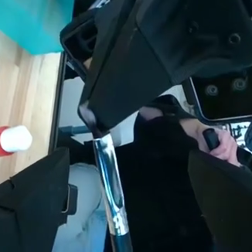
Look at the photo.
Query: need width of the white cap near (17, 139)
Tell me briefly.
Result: 3.2 cm or so.
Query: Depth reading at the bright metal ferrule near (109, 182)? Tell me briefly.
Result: The camera is 10.0 cm from the bright metal ferrule near (109, 182).
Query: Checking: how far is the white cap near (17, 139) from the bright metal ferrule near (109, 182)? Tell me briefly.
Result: Roughly 19.2 cm in a straight line.
